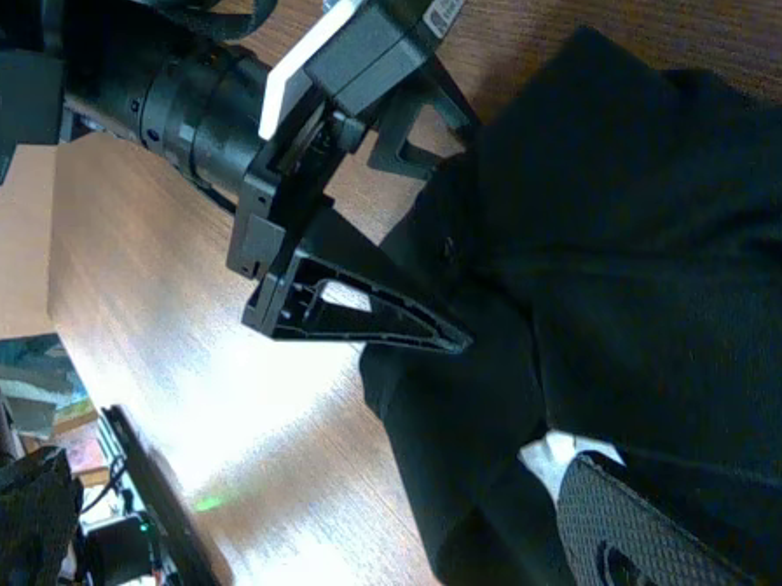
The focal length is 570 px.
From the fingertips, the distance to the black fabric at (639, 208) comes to 18 cm.
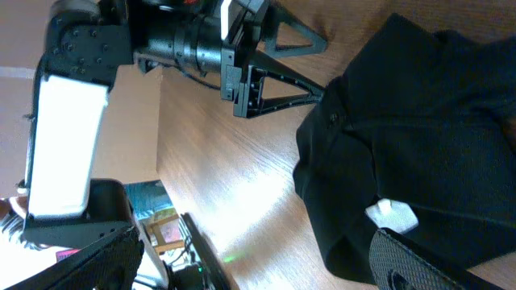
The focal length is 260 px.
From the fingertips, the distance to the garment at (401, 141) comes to 16 cm.
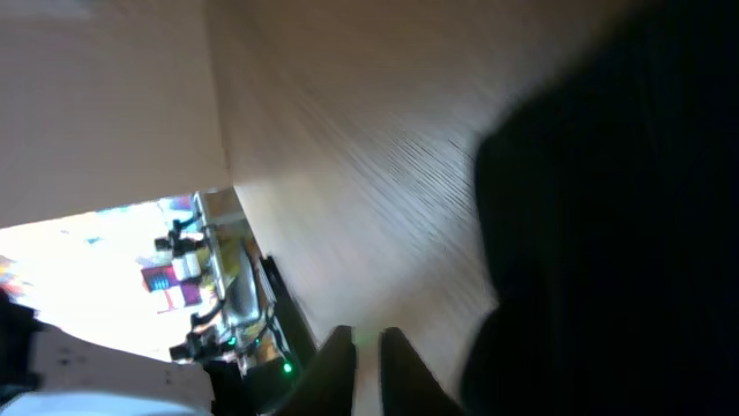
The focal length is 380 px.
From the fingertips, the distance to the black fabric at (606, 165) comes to 9 cm.
